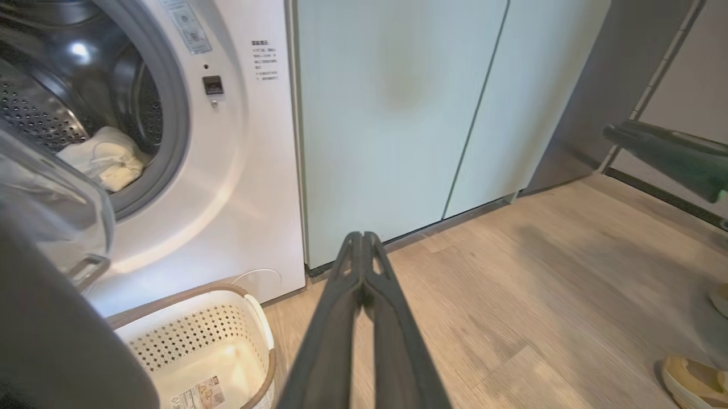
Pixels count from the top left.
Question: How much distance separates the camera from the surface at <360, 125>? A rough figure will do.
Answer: 47 cm

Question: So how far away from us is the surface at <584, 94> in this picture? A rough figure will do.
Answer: 82 cm

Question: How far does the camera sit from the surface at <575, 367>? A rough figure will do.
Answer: 58 cm

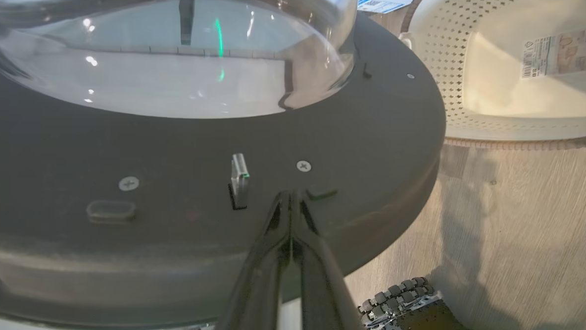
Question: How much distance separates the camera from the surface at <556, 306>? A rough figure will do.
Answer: 35 cm

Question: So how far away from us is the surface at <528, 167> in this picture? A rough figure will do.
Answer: 39 cm

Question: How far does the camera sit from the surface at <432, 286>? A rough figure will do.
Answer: 55 cm

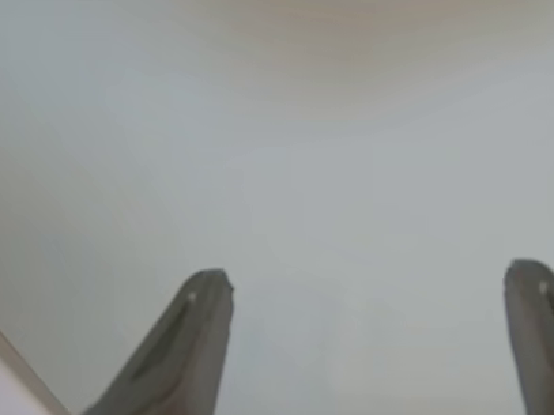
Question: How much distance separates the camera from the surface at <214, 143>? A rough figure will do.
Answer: 23 cm

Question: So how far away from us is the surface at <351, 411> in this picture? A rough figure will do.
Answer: 37 cm

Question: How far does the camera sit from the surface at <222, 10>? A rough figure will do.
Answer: 19 cm

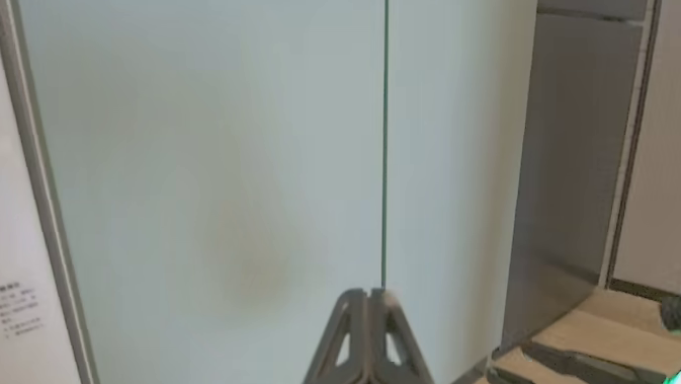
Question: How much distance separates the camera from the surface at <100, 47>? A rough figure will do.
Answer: 38 cm

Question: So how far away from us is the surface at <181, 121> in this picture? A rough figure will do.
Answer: 43 cm

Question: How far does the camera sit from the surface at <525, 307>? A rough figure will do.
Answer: 101 cm

